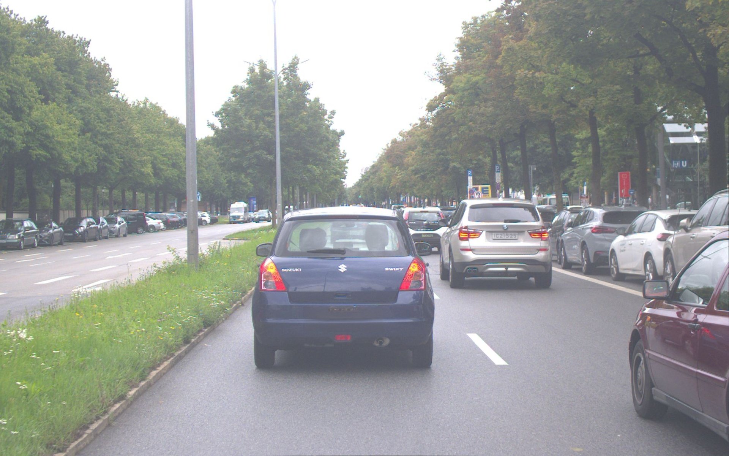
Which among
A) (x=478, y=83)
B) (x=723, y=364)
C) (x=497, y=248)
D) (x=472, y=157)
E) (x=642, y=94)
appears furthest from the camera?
(x=472, y=157)

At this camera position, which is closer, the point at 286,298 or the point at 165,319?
the point at 286,298

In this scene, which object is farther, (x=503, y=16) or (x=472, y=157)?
(x=472, y=157)

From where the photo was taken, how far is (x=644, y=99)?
119ft

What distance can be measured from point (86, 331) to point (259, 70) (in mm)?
62969

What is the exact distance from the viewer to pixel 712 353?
7529mm

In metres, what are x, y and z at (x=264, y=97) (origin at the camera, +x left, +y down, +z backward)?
(5.45, -6.95, -72.41)

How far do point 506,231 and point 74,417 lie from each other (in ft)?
50.5

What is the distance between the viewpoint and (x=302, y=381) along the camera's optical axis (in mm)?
11291

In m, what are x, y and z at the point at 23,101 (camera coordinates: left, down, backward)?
(17.08, -6.10, -65.66)

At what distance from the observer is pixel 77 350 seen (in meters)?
10.6

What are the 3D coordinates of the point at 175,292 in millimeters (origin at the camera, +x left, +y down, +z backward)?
(2434, 899, -16949)

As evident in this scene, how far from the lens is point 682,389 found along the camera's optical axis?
829cm

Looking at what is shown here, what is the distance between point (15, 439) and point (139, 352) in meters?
4.00

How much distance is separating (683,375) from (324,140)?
64873mm

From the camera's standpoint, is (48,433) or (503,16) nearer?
(48,433)

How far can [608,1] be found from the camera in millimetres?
26412

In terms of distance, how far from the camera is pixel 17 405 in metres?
7.75

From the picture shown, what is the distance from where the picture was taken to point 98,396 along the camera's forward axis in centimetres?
886

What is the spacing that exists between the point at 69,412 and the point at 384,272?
12.2 ft

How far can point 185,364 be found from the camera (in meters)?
12.1

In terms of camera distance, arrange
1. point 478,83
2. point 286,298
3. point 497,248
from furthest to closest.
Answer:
point 478,83, point 497,248, point 286,298

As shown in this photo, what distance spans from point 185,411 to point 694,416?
12.4 feet
